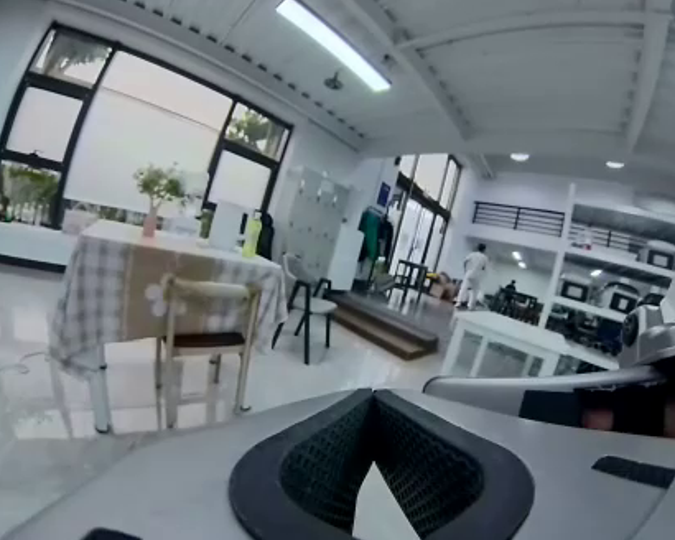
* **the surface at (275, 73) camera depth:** 2687 millimeters
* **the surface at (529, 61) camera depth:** 1328 millimeters
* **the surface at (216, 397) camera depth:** 1217 millimeters
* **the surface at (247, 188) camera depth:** 3374 millimeters
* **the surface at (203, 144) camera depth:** 2838 millimeters
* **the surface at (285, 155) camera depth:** 3479 millimeters
